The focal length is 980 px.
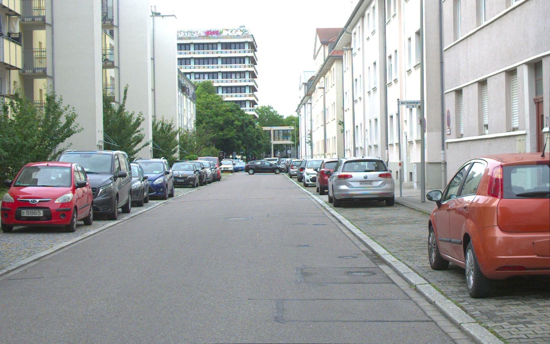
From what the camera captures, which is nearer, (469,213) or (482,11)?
(469,213)

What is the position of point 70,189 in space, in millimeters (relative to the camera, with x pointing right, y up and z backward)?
(-4466, -452, -21669)

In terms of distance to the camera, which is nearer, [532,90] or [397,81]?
[532,90]

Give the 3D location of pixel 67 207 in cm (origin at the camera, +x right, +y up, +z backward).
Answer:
(-444, -85, -2123)

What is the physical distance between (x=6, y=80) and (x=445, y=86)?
23269 millimetres

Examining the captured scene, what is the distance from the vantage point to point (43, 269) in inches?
577

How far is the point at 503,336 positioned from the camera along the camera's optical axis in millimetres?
8209

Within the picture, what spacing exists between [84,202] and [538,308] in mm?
14045

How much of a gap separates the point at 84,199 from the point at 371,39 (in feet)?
132

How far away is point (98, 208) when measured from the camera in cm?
2394

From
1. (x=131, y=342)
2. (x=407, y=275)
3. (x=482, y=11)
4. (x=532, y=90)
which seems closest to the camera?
(x=131, y=342)

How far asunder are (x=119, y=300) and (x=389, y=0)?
4240 centimetres

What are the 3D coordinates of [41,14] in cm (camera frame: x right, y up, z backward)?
(-1317, 866, -5570)

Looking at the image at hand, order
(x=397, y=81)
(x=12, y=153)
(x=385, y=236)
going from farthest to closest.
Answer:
1. (x=397, y=81)
2. (x=12, y=153)
3. (x=385, y=236)

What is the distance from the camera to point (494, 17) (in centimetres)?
2736

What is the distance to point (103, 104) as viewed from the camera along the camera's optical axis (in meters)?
52.3

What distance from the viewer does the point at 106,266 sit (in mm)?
14779

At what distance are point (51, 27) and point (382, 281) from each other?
46.0 meters

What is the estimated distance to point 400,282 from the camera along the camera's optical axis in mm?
12117

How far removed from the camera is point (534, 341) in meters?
7.96

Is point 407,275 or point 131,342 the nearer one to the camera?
point 131,342

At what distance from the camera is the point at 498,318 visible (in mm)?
9138

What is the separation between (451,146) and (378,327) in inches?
1187
